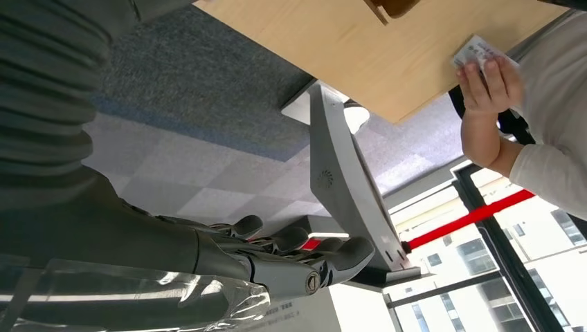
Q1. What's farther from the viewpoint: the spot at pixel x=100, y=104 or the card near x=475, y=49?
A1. the spot at pixel x=100, y=104

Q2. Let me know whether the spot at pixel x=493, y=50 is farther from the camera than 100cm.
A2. no

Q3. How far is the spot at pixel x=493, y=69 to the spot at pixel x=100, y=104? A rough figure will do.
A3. 151cm

